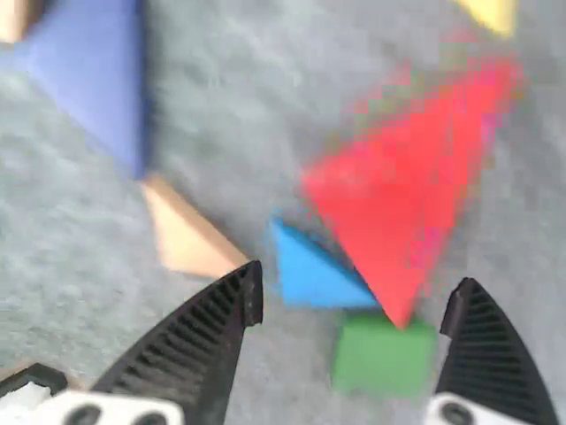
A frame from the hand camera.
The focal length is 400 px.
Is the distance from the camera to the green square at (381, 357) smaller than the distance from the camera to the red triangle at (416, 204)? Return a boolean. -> False
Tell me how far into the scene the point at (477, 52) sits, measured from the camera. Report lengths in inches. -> In this image, the depth of the point at (477, 52) is roughly 4.6 in.
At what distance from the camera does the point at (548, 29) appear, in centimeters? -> From where the picture was taken, the point at (548, 29) is about 11.3 cm away.
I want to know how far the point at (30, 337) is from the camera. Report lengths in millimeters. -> The point at (30, 337) appears at a camera distance of 176 mm.
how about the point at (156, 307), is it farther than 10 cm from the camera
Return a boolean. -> True
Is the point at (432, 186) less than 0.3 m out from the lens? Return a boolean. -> True
